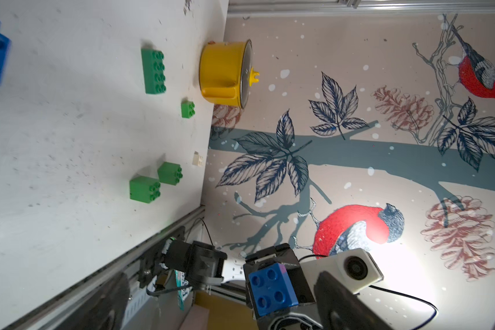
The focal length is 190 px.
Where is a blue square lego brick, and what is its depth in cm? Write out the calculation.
Location: (275, 296)
Edges: (253, 294), (290, 282)
Size in pixels = √((290 − 253)² + (294 − 282)²) = 39 px
Real size ≈ 3.5 cm
Distance = focal length × real size ÷ size in pixels = 190 × 3.5 ÷ 39 = 17.1 cm
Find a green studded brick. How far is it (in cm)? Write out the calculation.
Location: (144, 185)
Edges: (142, 201), (146, 176)
Size in pixels = √((146 − 142)² + (201 − 176)²) = 25 px
Real size ≈ 4.2 cm
Distance = focal length × real size ÷ size in pixels = 190 × 4.2 ÷ 25 = 31.9 cm
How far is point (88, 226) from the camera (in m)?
0.265
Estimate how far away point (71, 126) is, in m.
0.222
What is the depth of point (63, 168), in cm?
22.1
